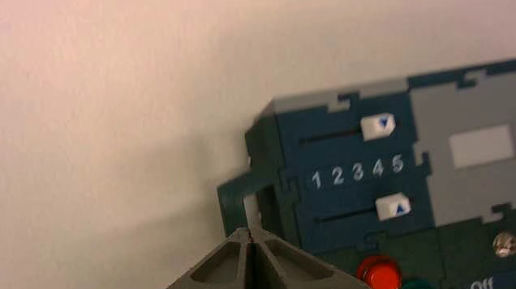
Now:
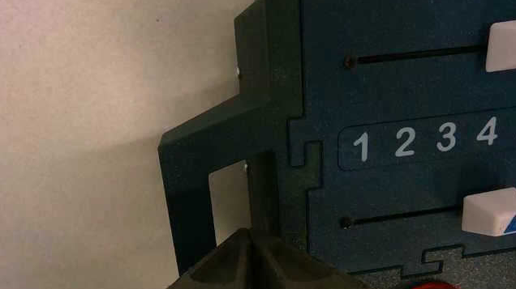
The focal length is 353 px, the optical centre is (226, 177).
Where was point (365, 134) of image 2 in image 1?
[317, 173]
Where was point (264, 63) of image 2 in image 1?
[265, 142]
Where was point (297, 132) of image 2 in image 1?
[283, 170]
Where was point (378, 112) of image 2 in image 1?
[319, 159]
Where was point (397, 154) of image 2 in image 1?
[335, 181]
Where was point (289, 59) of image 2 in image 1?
[275, 139]
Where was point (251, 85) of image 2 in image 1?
[259, 156]
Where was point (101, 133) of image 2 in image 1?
[169, 204]
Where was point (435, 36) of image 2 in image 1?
[337, 126]
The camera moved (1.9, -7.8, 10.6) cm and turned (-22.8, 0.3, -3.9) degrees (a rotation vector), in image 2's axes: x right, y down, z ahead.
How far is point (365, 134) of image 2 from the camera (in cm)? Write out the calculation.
In image 1: (317, 173)
Lens distortion: small
With the camera's turn undone = (317, 173) rotated by (22.8, -0.3, 3.9) degrees = (328, 31)
Shift in y = 31 - 134 = -103 px
Pixels from centre = 31 - 177 = -146 px
Depth = (focal length · move down - pixels from centre · move ahead) / shift = (353 · (-7.8) - (-146) · 10.6) / (-103) = (-2753.4 - (-1547.6)) / (-103) = -1205.8 / (-103) = 11.7 cm
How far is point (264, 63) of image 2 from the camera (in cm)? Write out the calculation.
In image 1: (265, 142)
Lens distortion: small
With the camera's turn undone = (265, 142) rotated by (22.8, -0.3, 3.9) degrees = (276, -11)
Shift in y = -11 - 63 = -74 px
Pixels from centre = -11 - 177 = -188 px
Depth = (focal length · move down - pixels from centre · move ahead) / shift = (353 · (-7.8) - (-188) · 10.6) / (-74) = (-2753.4 - (-1992.8)) / (-74) = -760.6 / (-74) = 10.3 cm
